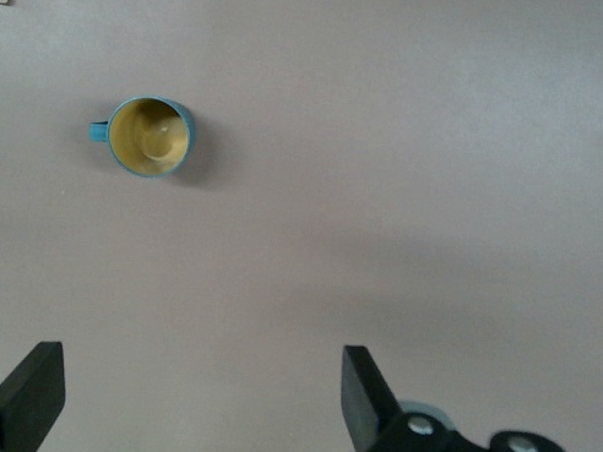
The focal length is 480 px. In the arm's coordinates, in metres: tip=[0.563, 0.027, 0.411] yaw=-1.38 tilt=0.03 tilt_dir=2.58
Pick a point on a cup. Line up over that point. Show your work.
Cup: pixel (150, 131)
Going straight down, the gripper lands at: (233, 185)
Gap right in the image ≈ -0.098 m
Gap up in the image ≈ 0.065 m
Image right, in the arm's axes = (cos(yaw), sin(yaw)) = (cos(-1.38), sin(-1.38)) = (0.190, -0.982)
Image up, in the arm's axes = (-sin(yaw), cos(yaw)) = (0.982, 0.190)
Move = gap right * image right + gap up * image up = -0.098 * (0.190, -0.982) + 0.065 * (0.982, 0.190) = (0.045, 0.109) m
Goal = tip + move = (0.563, 0.027) + (0.045, 0.109) = (0.608, 0.136) m
Length of the move = sqrt(0.045^2 + 0.109^2) = 0.118 m
Lined up before the move (within 0.02 m)? 0.118 >= 0.02, so no
